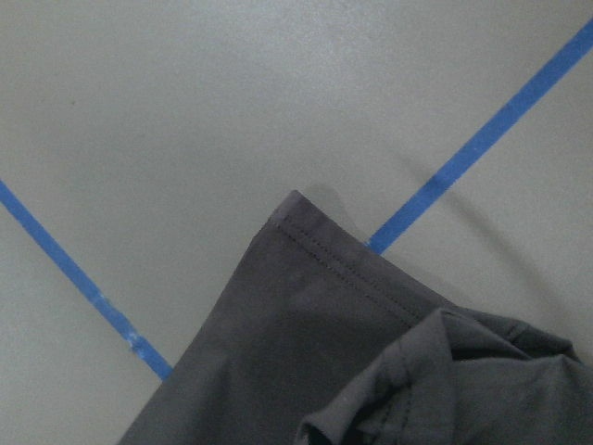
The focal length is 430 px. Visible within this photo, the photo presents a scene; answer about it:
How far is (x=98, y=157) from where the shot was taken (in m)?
0.254

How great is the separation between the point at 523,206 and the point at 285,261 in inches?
4.78

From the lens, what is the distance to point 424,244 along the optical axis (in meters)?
0.217

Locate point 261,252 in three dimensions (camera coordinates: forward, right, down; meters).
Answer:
(0.231, -0.019, 0.017)

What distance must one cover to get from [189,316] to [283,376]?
6.3 cm

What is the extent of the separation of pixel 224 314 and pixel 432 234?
119 mm

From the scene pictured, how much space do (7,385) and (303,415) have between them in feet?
0.621

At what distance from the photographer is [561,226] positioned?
20.5cm

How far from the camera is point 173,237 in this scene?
0.802 feet

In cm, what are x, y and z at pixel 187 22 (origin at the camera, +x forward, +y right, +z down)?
(24.1, -6.2, -11.2)

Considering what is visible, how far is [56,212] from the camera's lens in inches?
10.23

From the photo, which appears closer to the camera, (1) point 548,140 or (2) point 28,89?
(1) point 548,140

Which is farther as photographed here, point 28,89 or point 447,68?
point 28,89

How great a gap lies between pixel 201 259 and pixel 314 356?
8.2 centimetres

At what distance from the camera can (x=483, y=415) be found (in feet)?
0.647

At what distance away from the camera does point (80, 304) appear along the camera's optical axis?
0.843 ft

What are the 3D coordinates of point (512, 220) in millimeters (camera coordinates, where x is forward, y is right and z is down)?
(209, 105, 0)

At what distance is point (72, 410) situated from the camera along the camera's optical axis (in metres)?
0.259

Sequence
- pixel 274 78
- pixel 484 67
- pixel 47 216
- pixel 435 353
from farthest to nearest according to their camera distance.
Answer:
pixel 47 216 → pixel 274 78 → pixel 484 67 → pixel 435 353

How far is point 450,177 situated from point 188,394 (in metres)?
0.183

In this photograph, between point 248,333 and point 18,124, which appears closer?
point 248,333

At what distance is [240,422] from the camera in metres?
0.235

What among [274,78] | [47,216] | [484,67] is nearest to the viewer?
[484,67]
